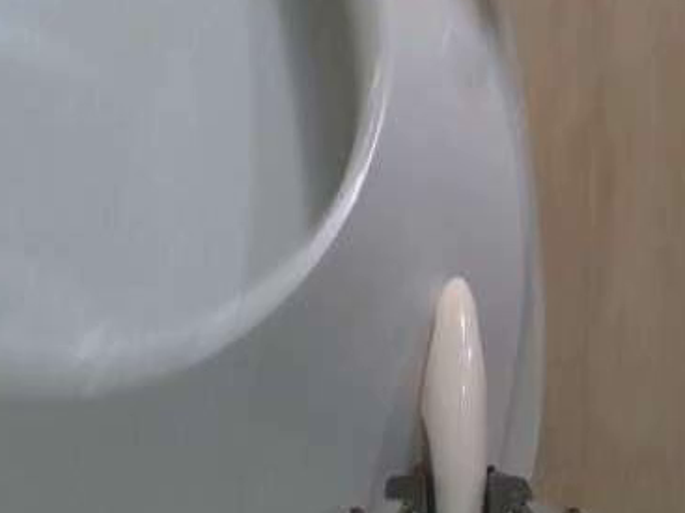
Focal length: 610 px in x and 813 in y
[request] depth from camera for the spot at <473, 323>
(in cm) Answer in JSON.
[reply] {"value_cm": 20}
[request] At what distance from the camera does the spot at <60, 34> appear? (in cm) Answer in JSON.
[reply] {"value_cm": 24}
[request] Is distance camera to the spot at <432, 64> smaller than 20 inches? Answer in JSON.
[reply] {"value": true}
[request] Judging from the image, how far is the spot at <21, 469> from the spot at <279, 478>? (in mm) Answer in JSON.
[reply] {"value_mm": 67}
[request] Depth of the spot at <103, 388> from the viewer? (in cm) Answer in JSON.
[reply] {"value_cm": 15}
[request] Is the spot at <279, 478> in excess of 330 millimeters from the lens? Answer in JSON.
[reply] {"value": false}
